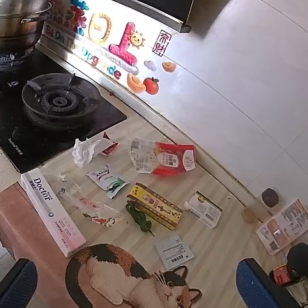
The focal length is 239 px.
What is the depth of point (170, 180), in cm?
64.4
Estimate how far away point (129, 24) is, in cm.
61.0
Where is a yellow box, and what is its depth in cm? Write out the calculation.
Location: (157, 205)
Opposite edges: (129, 190), (178, 222)
Size in the image = √((178 - 129)² + (222 - 190)²) = 59 px
Actual size ≈ 13.8 cm
Depth = focal length × actual size / size in the image = 239 × 13.8 / 59 = 55.9 cm
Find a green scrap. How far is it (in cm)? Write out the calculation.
Location: (139, 217)
Opposite edges: (126, 203), (152, 233)
Size in the image = √((152 - 126)² + (233 - 203)²) = 40 px
Actual size ≈ 9.0 cm
Depth = focal length × actual size / size in the image = 239 × 9.0 / 40 = 53.8 cm
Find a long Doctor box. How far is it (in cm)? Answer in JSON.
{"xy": [53, 211], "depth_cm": 45.2}
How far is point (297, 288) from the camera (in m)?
0.520
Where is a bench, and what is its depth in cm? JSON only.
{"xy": [217, 252], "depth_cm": 55.9}
